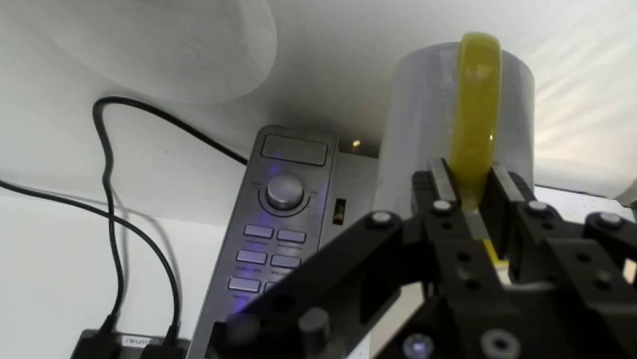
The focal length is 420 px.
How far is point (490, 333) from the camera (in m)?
0.072
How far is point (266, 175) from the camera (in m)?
0.378
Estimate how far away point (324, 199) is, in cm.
37.7
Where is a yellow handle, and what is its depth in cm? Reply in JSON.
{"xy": [479, 64], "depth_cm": 15.6}
